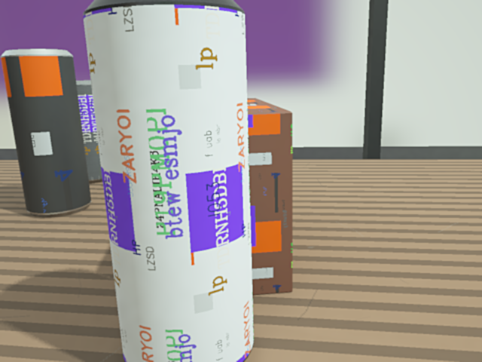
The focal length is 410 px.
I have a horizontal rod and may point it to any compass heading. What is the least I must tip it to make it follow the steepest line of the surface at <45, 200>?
90 deg.
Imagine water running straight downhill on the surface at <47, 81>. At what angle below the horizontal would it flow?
90 deg.
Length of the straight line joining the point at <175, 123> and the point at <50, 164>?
24.7 cm.
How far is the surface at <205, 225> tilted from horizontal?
90 deg.
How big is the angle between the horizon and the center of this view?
14 deg.
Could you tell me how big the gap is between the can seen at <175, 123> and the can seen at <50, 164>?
19.0 cm.
